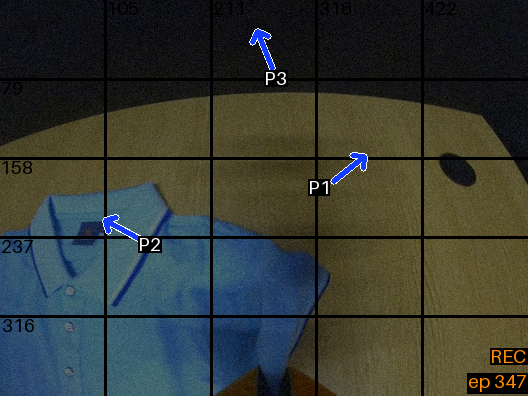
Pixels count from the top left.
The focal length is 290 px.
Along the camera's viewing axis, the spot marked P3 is 28cm out.
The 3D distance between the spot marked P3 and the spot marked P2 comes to 28cm.
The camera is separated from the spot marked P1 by 31cm.
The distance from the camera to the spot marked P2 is 26cm.
